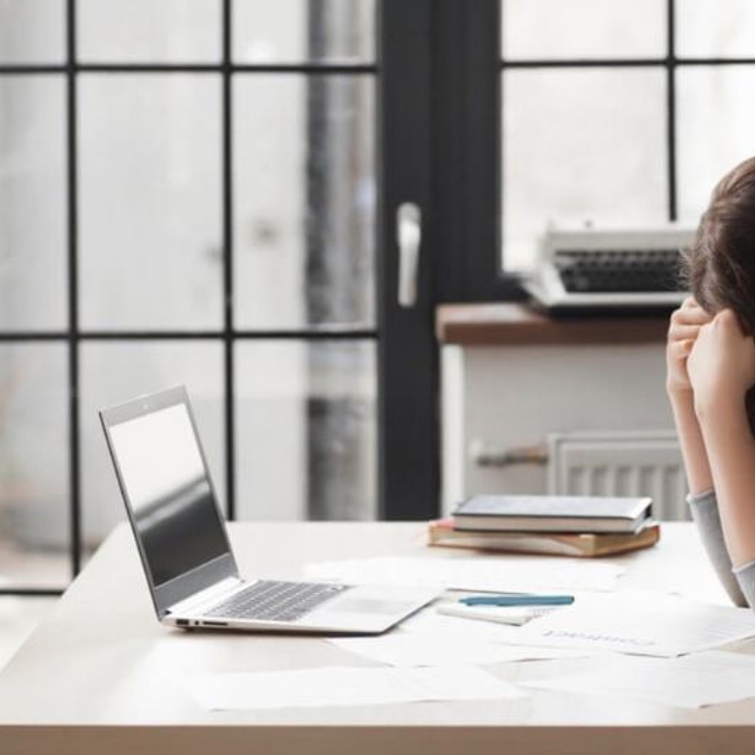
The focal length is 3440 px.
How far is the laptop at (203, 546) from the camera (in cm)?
383.3
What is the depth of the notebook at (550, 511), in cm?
414.5
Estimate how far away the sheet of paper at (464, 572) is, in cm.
400.4
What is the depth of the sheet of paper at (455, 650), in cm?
364.2
